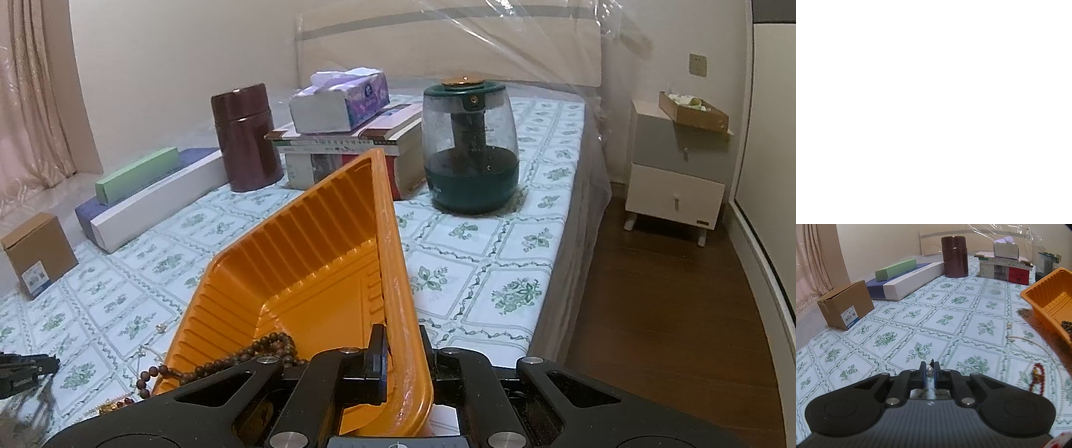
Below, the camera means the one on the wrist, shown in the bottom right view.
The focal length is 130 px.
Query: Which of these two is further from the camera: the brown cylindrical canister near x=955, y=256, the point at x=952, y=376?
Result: brown cylindrical canister near x=955, y=256
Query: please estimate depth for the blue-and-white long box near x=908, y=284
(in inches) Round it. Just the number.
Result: 16
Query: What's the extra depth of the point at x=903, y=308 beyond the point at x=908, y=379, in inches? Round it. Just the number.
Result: 10
